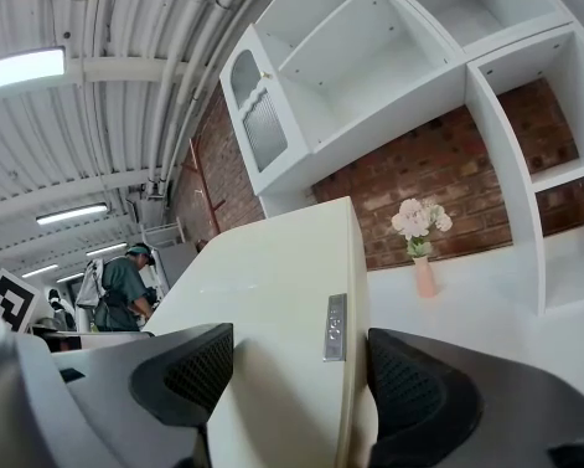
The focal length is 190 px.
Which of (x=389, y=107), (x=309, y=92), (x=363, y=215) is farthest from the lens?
(x=363, y=215)

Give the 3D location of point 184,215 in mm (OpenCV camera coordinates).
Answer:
(-1697, -296, 2741)

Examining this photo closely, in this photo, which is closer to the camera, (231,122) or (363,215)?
(363,215)

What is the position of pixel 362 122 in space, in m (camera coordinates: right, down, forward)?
(0.159, -0.256, 0.376)

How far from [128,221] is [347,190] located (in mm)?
5119

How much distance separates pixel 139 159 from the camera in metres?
2.30

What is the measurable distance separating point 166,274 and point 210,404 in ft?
8.83

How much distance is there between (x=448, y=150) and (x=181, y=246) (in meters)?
2.80

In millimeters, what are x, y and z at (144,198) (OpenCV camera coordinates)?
(-2749, -676, 2988)

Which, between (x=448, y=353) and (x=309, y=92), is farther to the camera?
(x=309, y=92)

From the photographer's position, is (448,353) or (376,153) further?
(376,153)

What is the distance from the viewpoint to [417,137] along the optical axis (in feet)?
1.71

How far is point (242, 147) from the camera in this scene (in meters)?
0.69

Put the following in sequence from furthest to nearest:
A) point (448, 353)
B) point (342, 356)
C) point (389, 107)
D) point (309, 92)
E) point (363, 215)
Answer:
point (363, 215), point (309, 92), point (389, 107), point (342, 356), point (448, 353)

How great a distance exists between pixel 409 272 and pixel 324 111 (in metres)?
0.65

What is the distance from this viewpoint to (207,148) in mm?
1665

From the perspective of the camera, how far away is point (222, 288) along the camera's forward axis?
0.441ft

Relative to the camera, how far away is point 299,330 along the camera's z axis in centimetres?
9.1

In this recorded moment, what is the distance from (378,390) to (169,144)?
8.068ft

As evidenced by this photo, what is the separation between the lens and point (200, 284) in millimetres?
150

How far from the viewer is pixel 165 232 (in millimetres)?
2913

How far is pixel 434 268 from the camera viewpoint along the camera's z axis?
0.51 m

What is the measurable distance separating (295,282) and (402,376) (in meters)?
0.07
